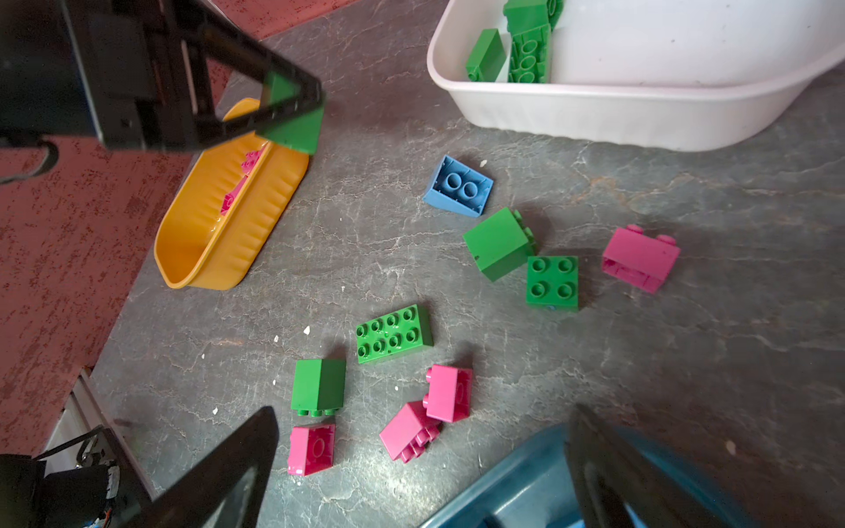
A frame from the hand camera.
Suppose the small green square brick at pixel x=552, y=272 is slid to the right in the camera's view while the gripper stays still. Relative to the gripper, is the small green square brick at pixel x=552, y=272 moving toward it or away from it? Answer: Away from it
If I widen the canvas only on the side where the small green square brick at pixel x=552, y=272 lies relative to the gripper, do I extend the right or left edge? Answer: Right
